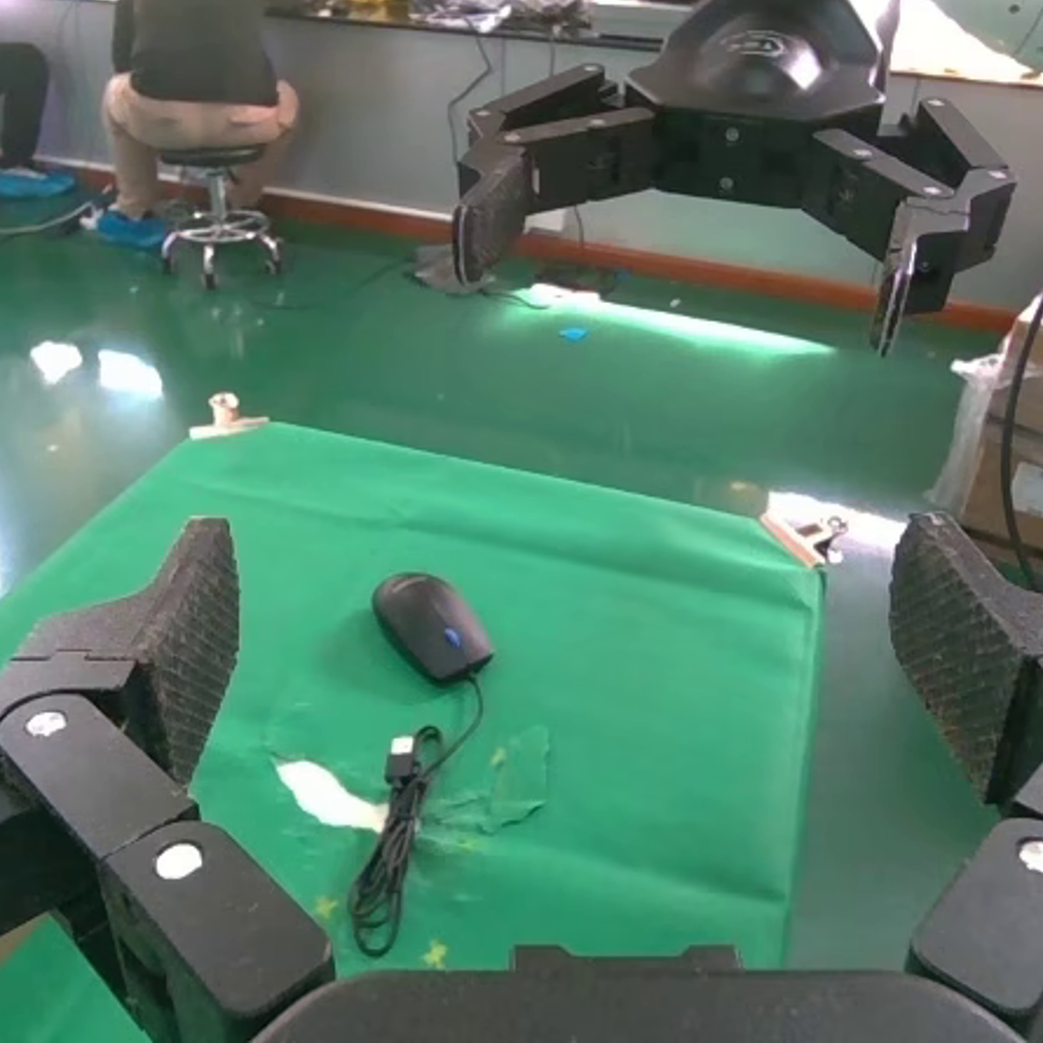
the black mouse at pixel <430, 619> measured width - 6.2 centimeters
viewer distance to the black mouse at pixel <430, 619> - 74.3 centimeters
